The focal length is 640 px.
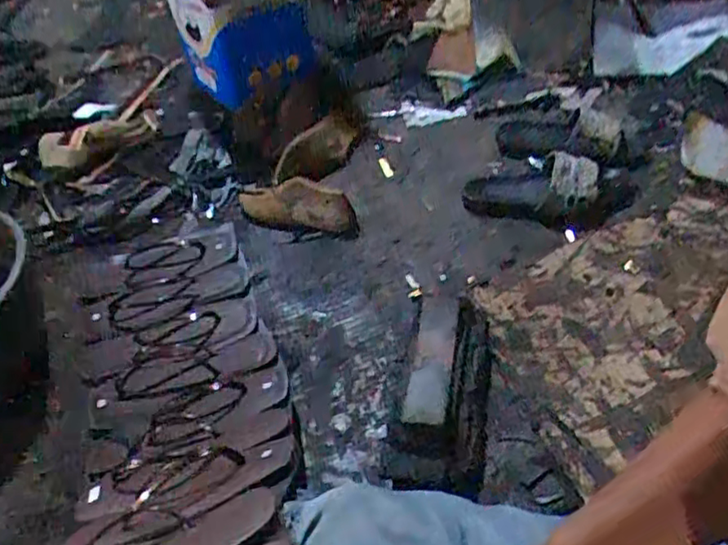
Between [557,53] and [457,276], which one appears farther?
[557,53]

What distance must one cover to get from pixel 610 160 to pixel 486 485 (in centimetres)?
61.3

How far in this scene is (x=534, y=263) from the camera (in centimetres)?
100.1

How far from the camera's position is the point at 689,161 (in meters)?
1.060

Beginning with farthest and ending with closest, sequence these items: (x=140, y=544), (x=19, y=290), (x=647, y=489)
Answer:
(x=19, y=290) → (x=140, y=544) → (x=647, y=489)

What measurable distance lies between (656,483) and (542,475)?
14.56 inches

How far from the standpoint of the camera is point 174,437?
78.7cm

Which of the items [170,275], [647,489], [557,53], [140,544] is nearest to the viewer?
[647,489]

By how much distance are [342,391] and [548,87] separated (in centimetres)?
81.1

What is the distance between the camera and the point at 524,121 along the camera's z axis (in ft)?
4.236

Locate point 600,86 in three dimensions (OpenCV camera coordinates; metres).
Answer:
(0.463, -0.364, 1.255)

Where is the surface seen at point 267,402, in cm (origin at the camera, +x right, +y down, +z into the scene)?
(-12.7, 17.1, 84.2)

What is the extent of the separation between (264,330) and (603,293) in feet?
1.646

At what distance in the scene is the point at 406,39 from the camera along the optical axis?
1.575 m

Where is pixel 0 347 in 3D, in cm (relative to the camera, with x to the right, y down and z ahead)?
(-51.1, 10.6, 90.0)

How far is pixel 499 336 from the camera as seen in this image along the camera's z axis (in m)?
0.882

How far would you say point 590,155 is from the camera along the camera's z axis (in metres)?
1.077

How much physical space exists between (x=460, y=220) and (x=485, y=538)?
0.622 m

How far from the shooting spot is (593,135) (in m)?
1.135

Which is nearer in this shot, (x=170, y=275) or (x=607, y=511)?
(x=607, y=511)

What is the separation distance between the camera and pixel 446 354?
2.756ft

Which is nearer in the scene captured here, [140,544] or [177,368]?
[140,544]

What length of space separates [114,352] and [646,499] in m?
0.709
